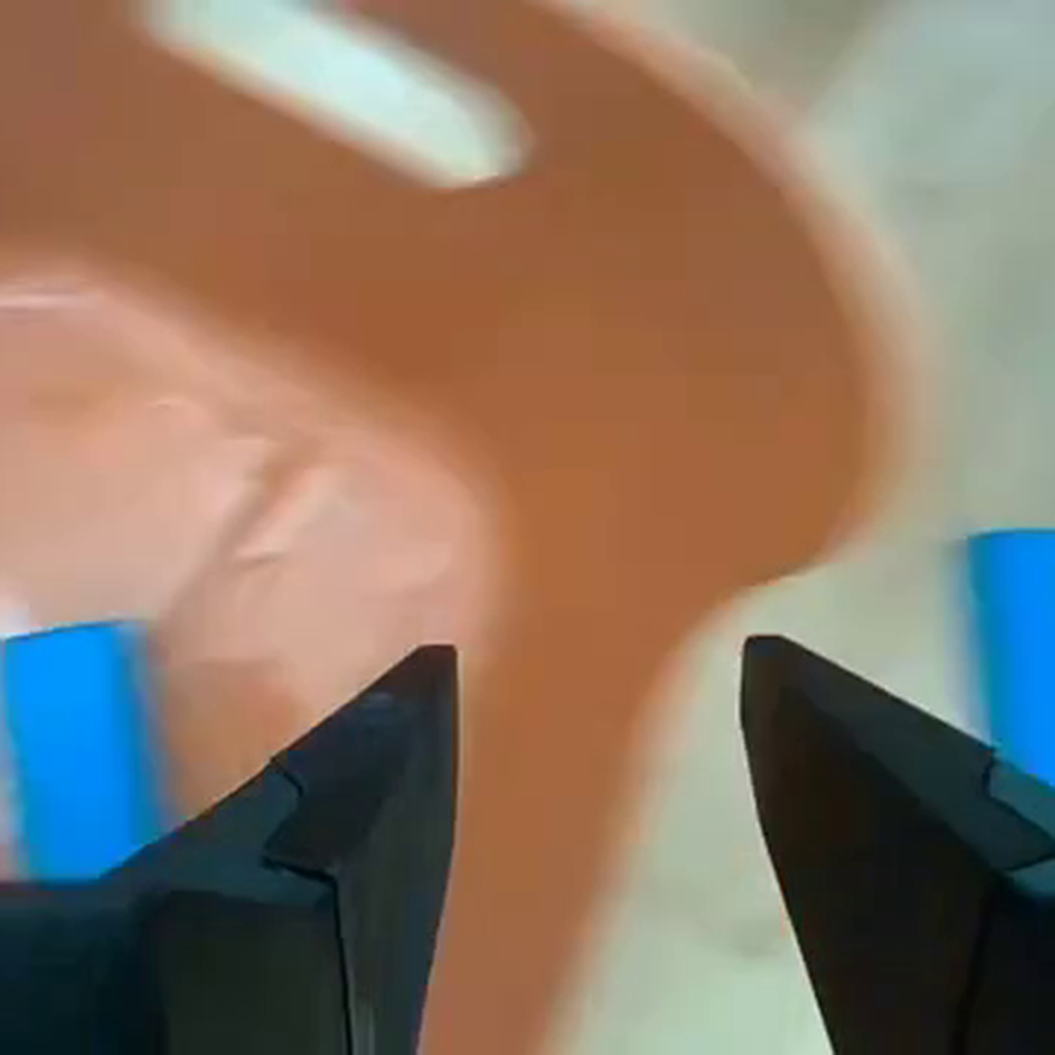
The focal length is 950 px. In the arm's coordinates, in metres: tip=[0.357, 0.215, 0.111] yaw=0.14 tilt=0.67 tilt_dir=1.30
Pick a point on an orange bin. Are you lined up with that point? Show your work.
Orange bin: pixel (147, 323)
Spot straight below the gripper: (406, 740)
Offset right in the image ≈ -0.061 m
Offset up in the image ≈ 0.087 m
Image right, in the arm's axes = (cos(yaw), sin(yaw)) = (cos(0.14), sin(0.14)) = (0.990, 0.140)
Image up, in the arm's axes = (-sin(yaw), cos(yaw)) = (-0.140, 0.990)
Move = offset right · image right + offset up · image up = -0.061 · (0.990, 0.140) + 0.087 · (-0.140, 0.990) = (-0.073, 0.078) m
Goal = tip + move = (0.357, 0.215) + (-0.073, 0.078) = (0.284, 0.293) m
Distance to move = √((-0.073)² + 0.078²) = 0.107 m
Lined up (within 0.02 m)? 0.107 ≥ 0.02, so no
